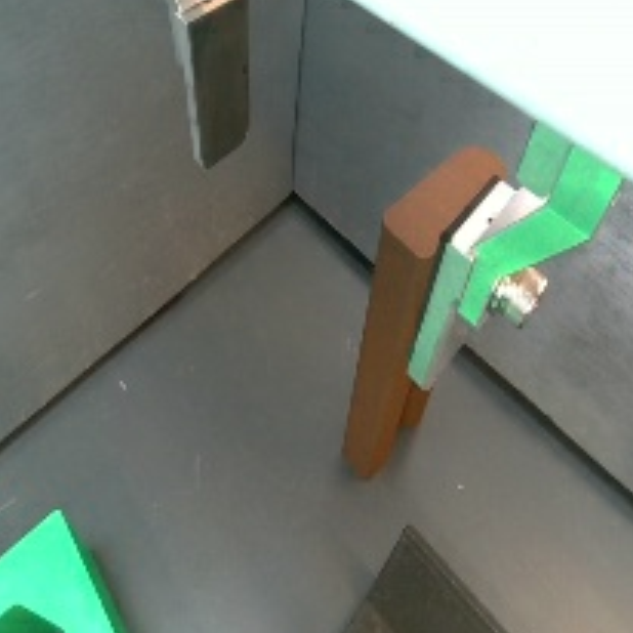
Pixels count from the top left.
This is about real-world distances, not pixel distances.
Tell me the distance between the spot at pixel (x=112, y=124) and the spot at pixel (x=87, y=437). 0.161 metres
Which one is less deep in the scene, the spot at pixel (x=170, y=121) or the spot at pixel (x=231, y=90)? the spot at pixel (x=231, y=90)
How far is the spot at pixel (x=382, y=290) away from the spot at pixel (x=560, y=348)? 0.169 metres
Depth reading at the spot at pixel (x=87, y=437)? 0.303 metres
Work out how far the spot at pixel (x=231, y=90) is from the spot at pixel (x=170, y=121). 0.248 metres
How far does the camera sit from the spot at pixel (x=112, y=124)? 0.326 metres
How far away from the viewer does the spot at pixel (x=78, y=238) sit? 0.314 metres
